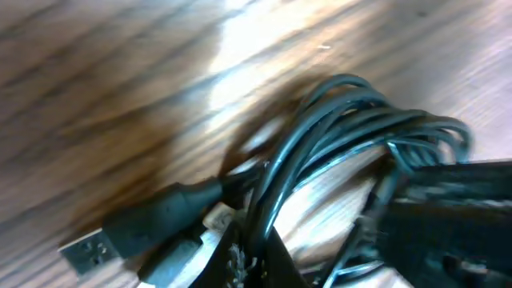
the USB plug seen at 89,252 width estimate = 1.3 centimeters
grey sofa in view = no
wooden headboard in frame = no
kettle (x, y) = no kettle in view
